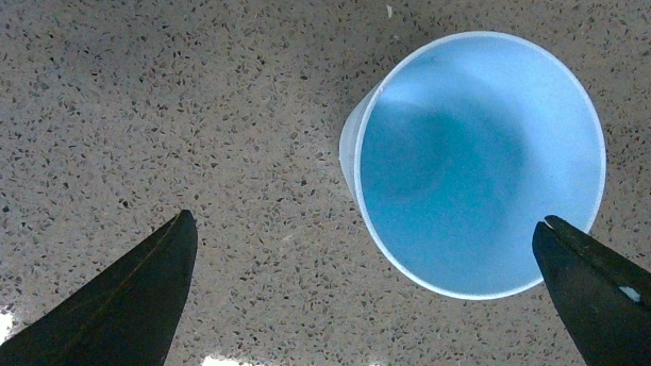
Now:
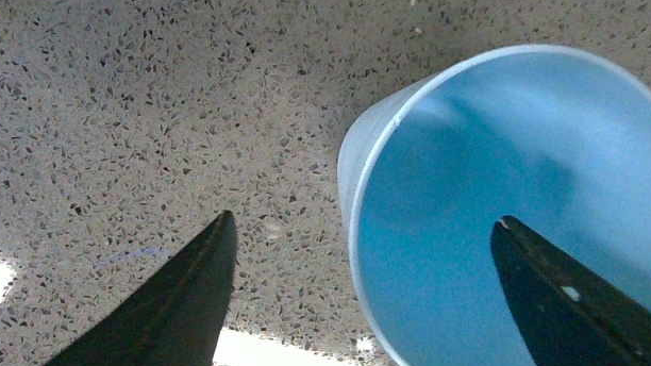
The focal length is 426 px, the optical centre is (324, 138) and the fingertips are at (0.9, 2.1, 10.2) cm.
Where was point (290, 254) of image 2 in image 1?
[305, 230]
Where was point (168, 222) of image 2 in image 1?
[201, 210]
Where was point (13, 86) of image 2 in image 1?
[69, 104]
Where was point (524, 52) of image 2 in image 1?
[465, 41]
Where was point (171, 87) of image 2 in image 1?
[198, 96]
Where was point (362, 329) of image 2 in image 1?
[370, 292]
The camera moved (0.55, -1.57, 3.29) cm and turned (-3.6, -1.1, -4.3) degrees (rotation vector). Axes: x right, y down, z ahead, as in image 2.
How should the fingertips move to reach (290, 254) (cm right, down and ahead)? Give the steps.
In image 1: (305, 230)
Lens distortion: small
Without the rotation = (305, 230) rotated by (3.6, 1.1, 4.3) degrees = (308, 201)
Parallax in y = 201 − 254 = -53 px
Pixels from centre = 201 − 138 = 63 px
Depth = (focal length × move down − pixels from centre × move ahead) ÷ parallax = (426 × (-1.57) − 63 × 3.29) ÷ (-53) = (-668.82 − 207.27) ÷ (-53) = -876.09 ÷ (-53) = 16.5 cm
Right of the camera = (x − centre x) × depth ÷ focal length = (290 − 324) × 16.5 ÷ 426 = -1.3 cm
Down from the camera = (y − centre y) × depth ÷ focal length = (254 − 138) × 16.5 ÷ 426 = 4.5 cm
From the fingertips = (right, down, depth) − fingertips = (-1.3, 4.5, 16.5) − (0.9, 2.1, 10.2) = (-2.2, 2.4, 6.3) cm
Would closing now pinch that exact spot? no
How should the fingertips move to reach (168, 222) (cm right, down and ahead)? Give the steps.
In image 1: (201, 210)
Lens distortion: small
Without the rotation = (201, 210) rotated by (3.6, 1.1, 4.3) degrees = (207, 173)
Parallax in y = 173 − 222 = -49 px
Pixels from centre = 173 − 138 = 35 px
Depth = (focal length × move down − pixels from centre × move ahead) ÷ parallax = (426 × (-1.57) − 35 × 3.29) ÷ (-49) = (-668.82 − 115.15) ÷ (-49) = -783.97 ÷ (-49) = 16.0 cm
Right of the camera = (x − centre x) × depth ÷ focal length = (168 − 324) × 16.0 ÷ 426 = -5.9 cm
Down from the camera = (y − centre y) × depth ÷ focal length = (222 − 138) × 16.0 ÷ 426 = 3.2 cm
From the fingertips = (right, down, depth) − fingertips = (-5.9, 3.2, 16.0) − (0.9, 2.1, 10.2) = (-6.8, 1.1, 5.8) cm
Would closing now pinch that exact spot? no
